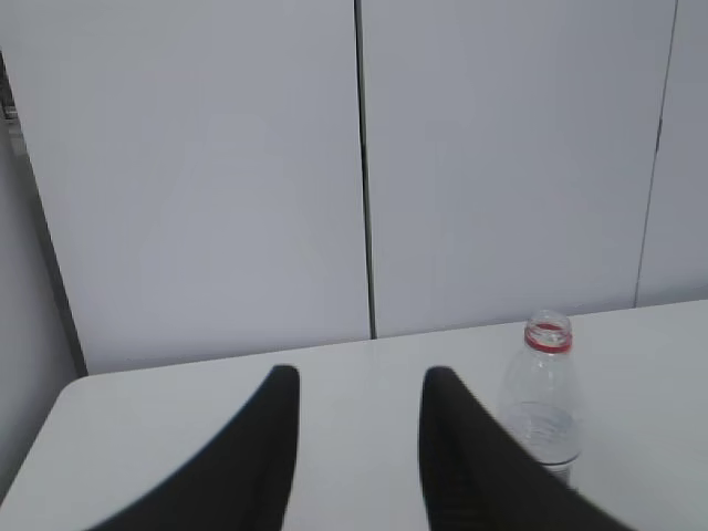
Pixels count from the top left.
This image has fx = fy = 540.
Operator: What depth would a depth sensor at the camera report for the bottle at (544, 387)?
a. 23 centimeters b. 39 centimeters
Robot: b
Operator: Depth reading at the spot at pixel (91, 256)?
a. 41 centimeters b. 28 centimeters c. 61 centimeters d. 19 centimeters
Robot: c
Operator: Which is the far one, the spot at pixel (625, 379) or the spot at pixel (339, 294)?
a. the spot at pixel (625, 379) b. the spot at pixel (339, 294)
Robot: b
